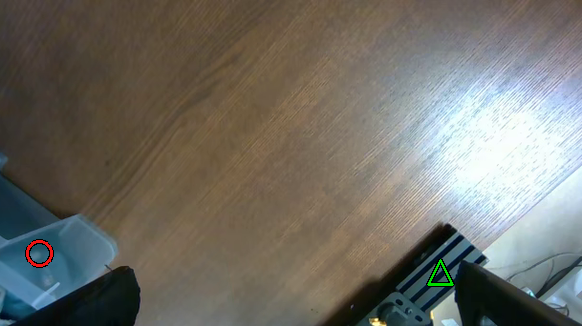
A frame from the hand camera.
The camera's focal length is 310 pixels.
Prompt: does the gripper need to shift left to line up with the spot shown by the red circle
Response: yes

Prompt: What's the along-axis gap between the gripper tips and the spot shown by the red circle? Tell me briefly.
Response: About 16.9 cm.

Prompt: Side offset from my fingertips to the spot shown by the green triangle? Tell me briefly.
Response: Approximately 18.9 cm right.

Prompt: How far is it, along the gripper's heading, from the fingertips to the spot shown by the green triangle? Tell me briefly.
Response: Looks like 22.1 cm.

